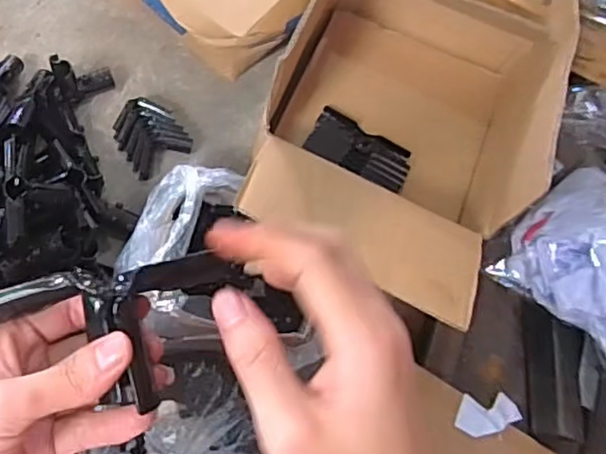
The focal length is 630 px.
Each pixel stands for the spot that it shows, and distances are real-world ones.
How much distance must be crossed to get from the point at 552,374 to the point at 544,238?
0.533 ft

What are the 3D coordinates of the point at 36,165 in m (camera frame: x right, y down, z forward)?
(-0.351, -0.079, 0.781)

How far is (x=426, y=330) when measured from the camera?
0.810m

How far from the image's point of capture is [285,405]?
0.280 m

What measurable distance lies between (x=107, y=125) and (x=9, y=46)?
0.656ft

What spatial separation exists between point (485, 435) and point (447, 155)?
0.341 metres

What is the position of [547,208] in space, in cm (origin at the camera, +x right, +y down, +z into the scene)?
(28.2, -3.1, 83.7)

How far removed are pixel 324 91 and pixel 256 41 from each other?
0.120 metres

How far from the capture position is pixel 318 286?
287 millimetres

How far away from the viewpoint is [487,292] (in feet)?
2.963

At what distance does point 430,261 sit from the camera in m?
0.721

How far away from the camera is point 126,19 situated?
0.914 meters

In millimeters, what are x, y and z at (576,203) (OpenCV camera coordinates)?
(311, -36, 830)

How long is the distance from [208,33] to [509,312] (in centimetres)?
52.9

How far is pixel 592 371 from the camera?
877 mm

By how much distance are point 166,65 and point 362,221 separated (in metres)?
0.398

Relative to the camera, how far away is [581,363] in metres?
0.878

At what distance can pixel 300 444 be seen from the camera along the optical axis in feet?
0.910
